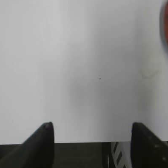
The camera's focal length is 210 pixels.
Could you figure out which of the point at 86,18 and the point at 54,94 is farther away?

The point at 54,94 is further away.

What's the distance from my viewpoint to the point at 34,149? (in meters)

Roughly 0.087 metres from the viewpoint.

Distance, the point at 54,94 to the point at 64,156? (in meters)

I'd say 0.944 metres.

